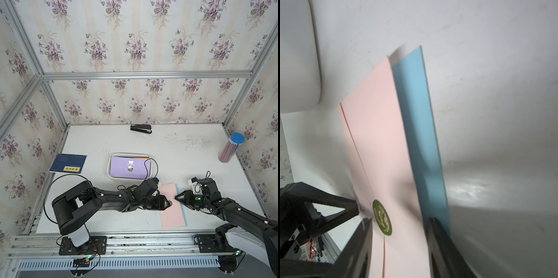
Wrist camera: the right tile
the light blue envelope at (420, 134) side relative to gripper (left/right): Right.
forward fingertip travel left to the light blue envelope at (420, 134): 22 mm.
